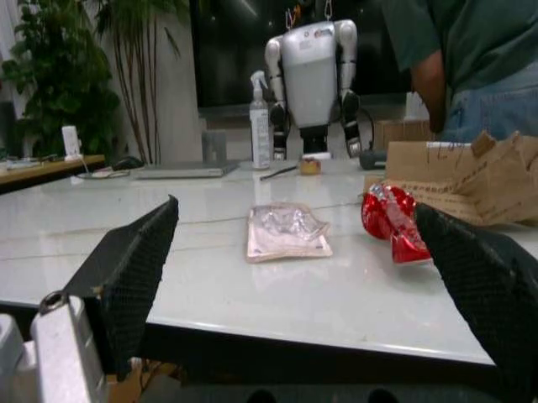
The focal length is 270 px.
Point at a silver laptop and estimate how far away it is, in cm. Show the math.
Pixel: (181, 170)
Edges: (133, 171), (234, 169)
Apparent span = √((234 − 133)² + (171 − 169)²) = 101 px
Real span ≈ 31.2 cm
Depth = focal length × real span / apparent span = 270 × 31.2 / 101 = 83.4 cm
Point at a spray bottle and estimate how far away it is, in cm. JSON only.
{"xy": [258, 107], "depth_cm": 80.3}
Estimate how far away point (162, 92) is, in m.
2.796
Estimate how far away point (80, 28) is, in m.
2.392
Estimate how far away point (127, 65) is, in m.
2.531
